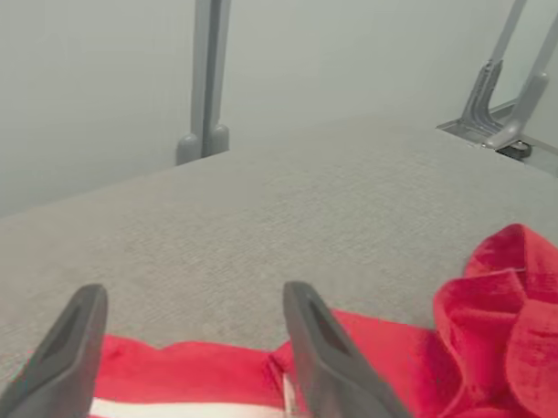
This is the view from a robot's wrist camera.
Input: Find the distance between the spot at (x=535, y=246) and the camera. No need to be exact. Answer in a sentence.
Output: The camera sees the spot at (x=535, y=246) at a depth of 29 cm.
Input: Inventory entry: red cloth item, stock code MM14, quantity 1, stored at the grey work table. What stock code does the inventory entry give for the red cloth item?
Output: Stock code MM14
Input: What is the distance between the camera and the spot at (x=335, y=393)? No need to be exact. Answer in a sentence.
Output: The distance between the lens and the spot at (x=335, y=393) is 7 cm.
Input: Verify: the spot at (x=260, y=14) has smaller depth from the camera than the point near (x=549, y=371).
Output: no
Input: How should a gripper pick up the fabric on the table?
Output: Pinch a raised fold gently.
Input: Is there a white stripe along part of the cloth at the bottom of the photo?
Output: Yes, a white stripe runs along part of the cloth.
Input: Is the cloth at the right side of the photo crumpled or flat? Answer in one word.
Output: Crumpled
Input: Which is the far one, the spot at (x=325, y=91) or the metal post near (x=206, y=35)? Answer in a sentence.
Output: Measured from the camera, the farther of the spot at (x=325, y=91) and the metal post near (x=206, y=35) is the spot at (x=325, y=91).
